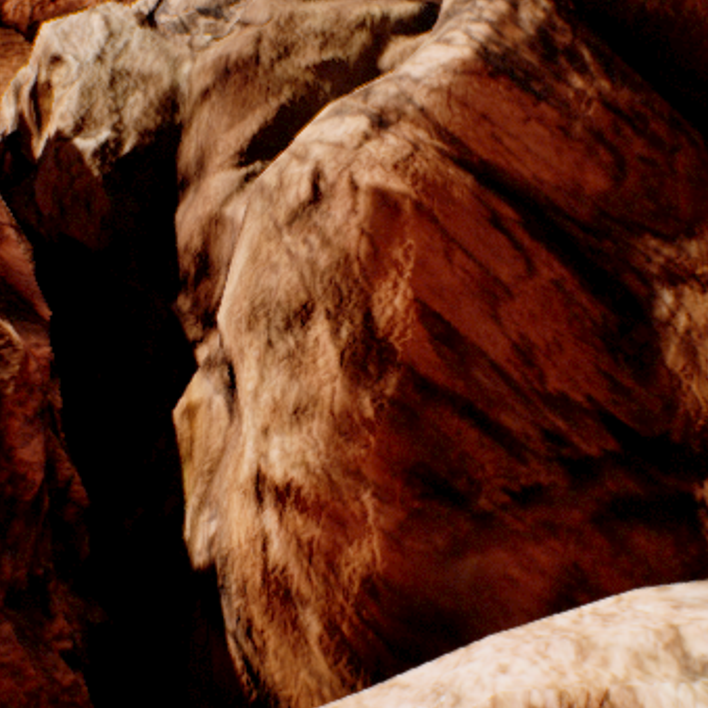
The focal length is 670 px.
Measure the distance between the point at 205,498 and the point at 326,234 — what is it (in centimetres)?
294

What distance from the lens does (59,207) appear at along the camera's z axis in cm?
928

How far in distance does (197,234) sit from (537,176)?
424 centimetres

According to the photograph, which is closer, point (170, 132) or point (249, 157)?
point (249, 157)

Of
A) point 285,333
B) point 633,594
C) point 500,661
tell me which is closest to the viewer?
point 500,661

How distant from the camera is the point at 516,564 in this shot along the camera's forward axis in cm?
537

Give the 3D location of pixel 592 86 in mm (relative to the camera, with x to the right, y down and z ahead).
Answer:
(2489, -2854, 7308)

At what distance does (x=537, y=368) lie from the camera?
592 centimetres

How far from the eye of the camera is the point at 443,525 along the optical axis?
5287 millimetres

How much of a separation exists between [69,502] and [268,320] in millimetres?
3087

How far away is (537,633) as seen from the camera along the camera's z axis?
3676mm

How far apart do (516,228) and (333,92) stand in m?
3.49

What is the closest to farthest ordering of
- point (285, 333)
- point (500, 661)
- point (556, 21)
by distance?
1. point (500, 661)
2. point (285, 333)
3. point (556, 21)

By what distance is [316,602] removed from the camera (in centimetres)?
505

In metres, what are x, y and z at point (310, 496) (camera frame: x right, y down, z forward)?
(-0.36, 1.07, 5.08)

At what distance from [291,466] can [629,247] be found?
13.7ft

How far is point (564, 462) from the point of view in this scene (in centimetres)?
575

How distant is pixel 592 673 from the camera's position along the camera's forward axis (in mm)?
3167

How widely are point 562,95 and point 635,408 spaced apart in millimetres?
3348

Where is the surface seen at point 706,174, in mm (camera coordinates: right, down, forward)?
(3639, -1891, 7328)

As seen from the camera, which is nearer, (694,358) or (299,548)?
(299,548)

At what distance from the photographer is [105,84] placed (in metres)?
9.66

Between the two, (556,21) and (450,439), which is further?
(556,21)
